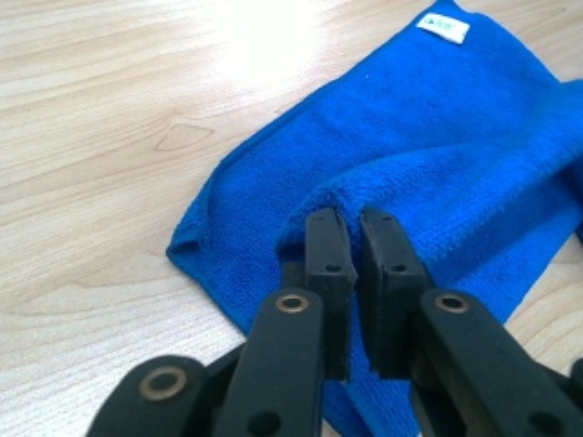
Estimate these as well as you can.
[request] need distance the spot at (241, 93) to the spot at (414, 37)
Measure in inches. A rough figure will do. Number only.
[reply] 6
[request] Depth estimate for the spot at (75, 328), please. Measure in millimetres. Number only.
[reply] 155
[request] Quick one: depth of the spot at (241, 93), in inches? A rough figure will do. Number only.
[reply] 9
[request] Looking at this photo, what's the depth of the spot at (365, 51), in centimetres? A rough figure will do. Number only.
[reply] 27
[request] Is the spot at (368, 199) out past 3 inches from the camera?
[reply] Yes
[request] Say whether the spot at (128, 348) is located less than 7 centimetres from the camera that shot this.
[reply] No
